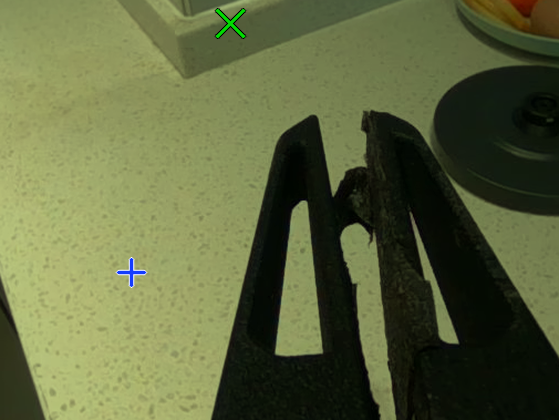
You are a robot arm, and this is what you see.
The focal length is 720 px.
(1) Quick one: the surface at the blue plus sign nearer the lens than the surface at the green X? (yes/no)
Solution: Yes.
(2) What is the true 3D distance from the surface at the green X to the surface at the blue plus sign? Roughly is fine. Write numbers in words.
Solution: Nine inches.
